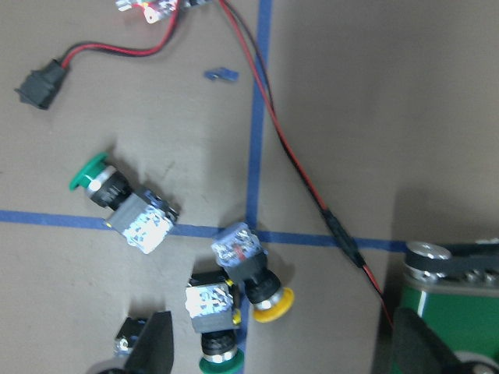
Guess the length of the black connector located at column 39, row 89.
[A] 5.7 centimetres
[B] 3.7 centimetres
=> [B] 3.7 centimetres
